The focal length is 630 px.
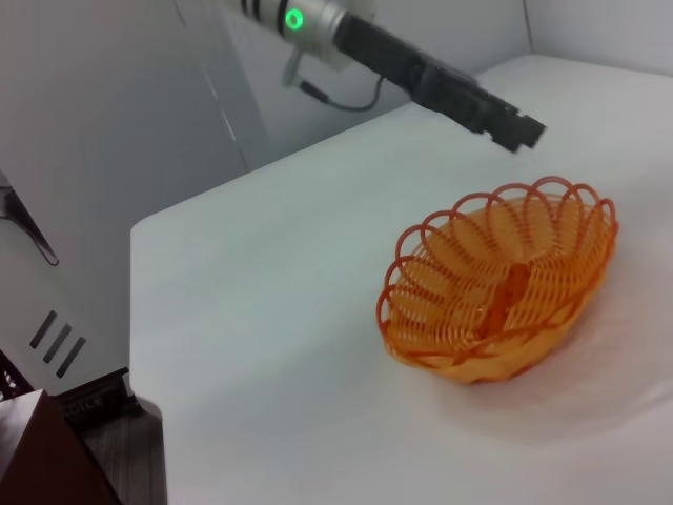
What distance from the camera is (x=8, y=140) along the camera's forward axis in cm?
105.6

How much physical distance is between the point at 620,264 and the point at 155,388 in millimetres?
335

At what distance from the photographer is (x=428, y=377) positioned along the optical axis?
381 mm

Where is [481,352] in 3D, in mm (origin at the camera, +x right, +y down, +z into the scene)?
(67, 48, 311)

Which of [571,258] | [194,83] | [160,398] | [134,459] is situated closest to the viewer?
[571,258]

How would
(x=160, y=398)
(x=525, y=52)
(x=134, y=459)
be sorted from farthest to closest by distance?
(x=134, y=459), (x=525, y=52), (x=160, y=398)

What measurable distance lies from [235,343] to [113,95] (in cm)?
71.6

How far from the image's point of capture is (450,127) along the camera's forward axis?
740 millimetres

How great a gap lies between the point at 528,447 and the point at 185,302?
35.8 cm

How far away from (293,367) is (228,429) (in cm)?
6.0

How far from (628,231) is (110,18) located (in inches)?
34.10

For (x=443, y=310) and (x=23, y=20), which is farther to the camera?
(x=23, y=20)

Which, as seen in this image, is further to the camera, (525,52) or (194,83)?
(194,83)

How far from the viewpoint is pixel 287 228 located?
25.47 inches

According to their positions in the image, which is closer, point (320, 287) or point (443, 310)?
point (443, 310)

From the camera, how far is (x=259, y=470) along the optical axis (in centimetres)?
36.1

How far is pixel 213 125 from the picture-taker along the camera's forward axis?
43.50 inches

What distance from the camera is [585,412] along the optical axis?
320 mm

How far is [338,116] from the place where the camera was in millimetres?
901

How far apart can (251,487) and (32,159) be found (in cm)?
91.0

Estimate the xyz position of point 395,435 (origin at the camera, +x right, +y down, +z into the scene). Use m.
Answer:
(0.029, 0.099, 0.349)

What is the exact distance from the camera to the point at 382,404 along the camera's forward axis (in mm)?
374

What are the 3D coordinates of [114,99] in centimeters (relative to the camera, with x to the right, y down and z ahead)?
(-37.7, -25.4, 105.5)
